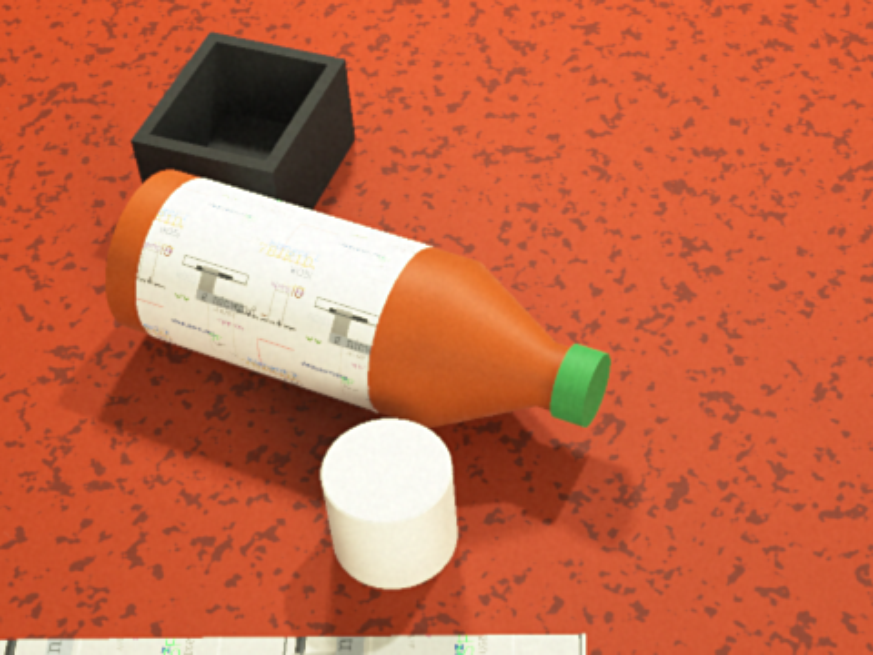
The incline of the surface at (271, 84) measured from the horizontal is 90°.
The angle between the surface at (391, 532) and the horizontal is 89°.
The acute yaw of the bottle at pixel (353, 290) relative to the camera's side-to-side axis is 25°.
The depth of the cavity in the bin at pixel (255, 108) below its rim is 4.3 cm.
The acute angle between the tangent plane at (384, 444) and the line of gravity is 90°.
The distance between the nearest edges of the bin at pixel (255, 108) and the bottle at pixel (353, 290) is 1.1 cm.
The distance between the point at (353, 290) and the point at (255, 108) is 19.1 cm.
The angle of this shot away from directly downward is 42°.
